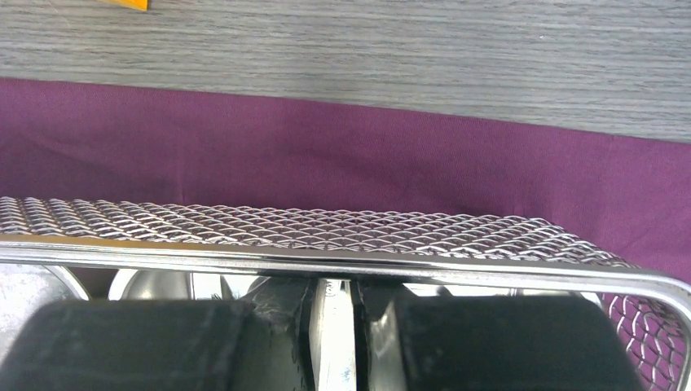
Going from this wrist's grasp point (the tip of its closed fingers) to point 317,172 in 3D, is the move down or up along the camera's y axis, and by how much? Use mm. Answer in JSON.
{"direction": "up", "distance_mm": 30}

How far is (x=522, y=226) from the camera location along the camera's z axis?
5.33 inches

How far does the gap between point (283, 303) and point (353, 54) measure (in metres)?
0.10

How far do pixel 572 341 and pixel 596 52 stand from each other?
0.15 meters

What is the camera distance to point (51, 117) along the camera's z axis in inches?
5.81

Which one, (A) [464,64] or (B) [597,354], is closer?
(B) [597,354]

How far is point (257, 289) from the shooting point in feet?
0.28

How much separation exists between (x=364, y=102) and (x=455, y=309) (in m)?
0.12

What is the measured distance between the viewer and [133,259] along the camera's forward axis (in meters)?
0.09

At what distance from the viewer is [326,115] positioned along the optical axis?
14.6 cm

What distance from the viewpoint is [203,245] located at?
0.289 ft

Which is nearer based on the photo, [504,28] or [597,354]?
[597,354]

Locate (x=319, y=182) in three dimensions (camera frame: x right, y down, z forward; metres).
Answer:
(-0.009, -0.008, 0.153)

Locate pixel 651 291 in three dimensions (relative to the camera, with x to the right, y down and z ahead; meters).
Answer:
(0.077, 0.023, 0.087)

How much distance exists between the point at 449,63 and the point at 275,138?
0.252 ft

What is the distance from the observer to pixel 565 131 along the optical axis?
14.6 centimetres

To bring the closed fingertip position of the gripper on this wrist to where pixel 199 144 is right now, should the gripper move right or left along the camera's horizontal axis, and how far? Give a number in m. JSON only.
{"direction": "left", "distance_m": 0.058}

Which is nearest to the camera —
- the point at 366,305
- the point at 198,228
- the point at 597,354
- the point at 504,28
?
the point at 597,354

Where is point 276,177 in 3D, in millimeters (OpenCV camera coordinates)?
(-28, -10, 153)

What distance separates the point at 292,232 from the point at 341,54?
0.07 m

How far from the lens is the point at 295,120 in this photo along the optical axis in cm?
14.7

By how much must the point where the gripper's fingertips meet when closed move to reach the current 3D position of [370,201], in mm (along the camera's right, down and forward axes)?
(16, -17, 6)

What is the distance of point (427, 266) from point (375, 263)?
0.042 feet

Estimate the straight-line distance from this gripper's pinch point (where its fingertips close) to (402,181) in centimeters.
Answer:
4.0

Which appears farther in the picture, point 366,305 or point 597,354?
point 366,305

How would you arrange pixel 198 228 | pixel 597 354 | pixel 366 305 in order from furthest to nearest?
1. pixel 198 228
2. pixel 366 305
3. pixel 597 354

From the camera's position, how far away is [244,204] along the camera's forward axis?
156mm
